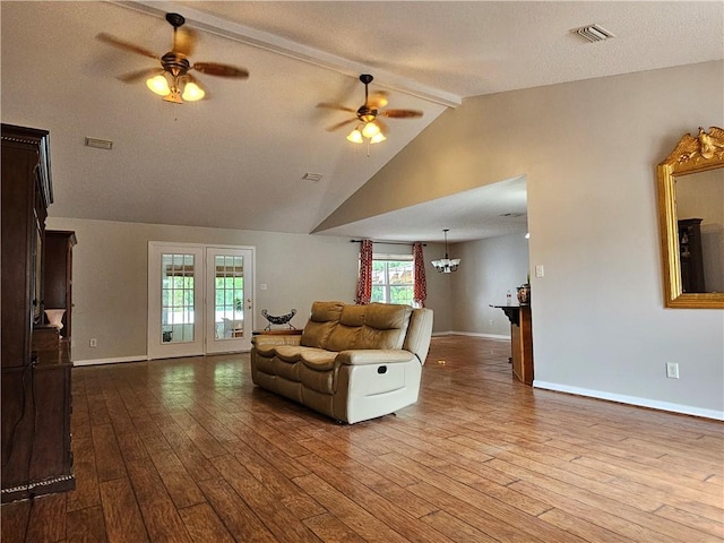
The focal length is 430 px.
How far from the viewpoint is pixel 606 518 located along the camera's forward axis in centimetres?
189

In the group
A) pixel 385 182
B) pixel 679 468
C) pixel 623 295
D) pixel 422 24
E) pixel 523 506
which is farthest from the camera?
pixel 385 182

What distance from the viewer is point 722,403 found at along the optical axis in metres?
3.26

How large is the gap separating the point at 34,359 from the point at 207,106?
10.6 feet

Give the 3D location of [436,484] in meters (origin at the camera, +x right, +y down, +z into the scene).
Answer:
(0.39, 1.13, 2.26)

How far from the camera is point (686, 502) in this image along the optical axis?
2.03m

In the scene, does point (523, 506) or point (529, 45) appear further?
point (529, 45)

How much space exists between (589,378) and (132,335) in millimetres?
6531

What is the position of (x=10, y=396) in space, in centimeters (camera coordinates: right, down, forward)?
(-181, 65, 221)

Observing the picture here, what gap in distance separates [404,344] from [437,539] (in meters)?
2.08

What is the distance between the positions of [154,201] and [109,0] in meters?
3.69

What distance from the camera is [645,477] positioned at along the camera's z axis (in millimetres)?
2301

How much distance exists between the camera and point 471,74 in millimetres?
4152

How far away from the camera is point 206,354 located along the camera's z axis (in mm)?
7465

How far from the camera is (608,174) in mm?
3936

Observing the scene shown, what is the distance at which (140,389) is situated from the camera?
15.5 ft

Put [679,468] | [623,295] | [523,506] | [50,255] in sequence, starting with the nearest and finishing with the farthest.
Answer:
[523,506] → [679,468] → [623,295] → [50,255]

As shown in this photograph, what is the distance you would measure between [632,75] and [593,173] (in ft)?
2.84

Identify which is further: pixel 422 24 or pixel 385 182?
pixel 385 182

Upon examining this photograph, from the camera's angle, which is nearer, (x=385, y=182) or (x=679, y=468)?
(x=679, y=468)

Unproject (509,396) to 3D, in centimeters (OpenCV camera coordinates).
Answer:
(144, 122, 417)

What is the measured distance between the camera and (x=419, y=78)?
4.39 metres

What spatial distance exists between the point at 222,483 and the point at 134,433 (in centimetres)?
129
